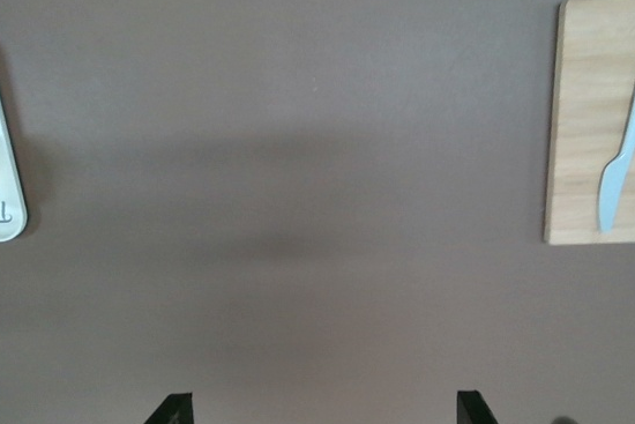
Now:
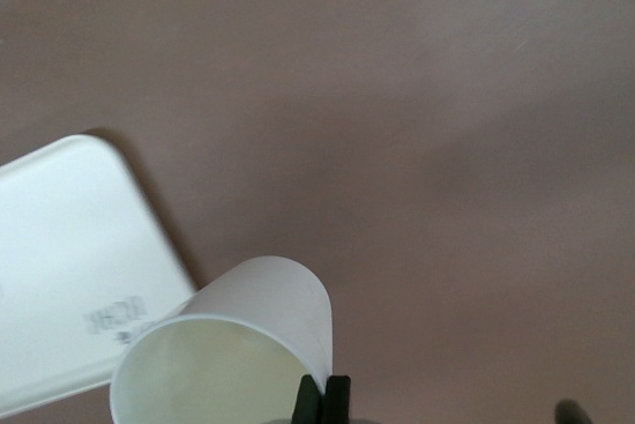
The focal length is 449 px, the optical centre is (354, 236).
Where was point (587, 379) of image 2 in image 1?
[311, 352]
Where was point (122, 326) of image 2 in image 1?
out of view
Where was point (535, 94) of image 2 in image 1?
[317, 126]
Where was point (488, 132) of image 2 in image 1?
[279, 141]
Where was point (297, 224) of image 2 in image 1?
[122, 161]
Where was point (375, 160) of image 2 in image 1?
[194, 133]
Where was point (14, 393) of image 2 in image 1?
out of view
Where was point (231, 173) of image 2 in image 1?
[80, 104]
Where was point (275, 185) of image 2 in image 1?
[113, 125]
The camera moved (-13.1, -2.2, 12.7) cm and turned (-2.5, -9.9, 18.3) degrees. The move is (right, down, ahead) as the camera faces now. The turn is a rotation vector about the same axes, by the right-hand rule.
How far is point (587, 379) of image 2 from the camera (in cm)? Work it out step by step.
Match in image 1: (311, 352)
Lens distortion: small
Without the rotation = (311, 352) rotated by (2.5, 9.9, -18.3) degrees = (423, 327)
Shift in x = 423 − 587 = -164 px
Pixels from centre = 423 − 354 = 69 px
Depth = (focal length × move right − pixels from centre × move ahead) / shift = (449 × (-13.1) − 69 × 12.7) / (-164) = (-5881.9 − 876.3) / (-164) = -6758.2 / (-164) = 41.2 cm
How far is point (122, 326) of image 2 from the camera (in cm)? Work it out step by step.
Match in image 1: out of view, so can't triangulate
Estimated depth ≈ 42.7 cm
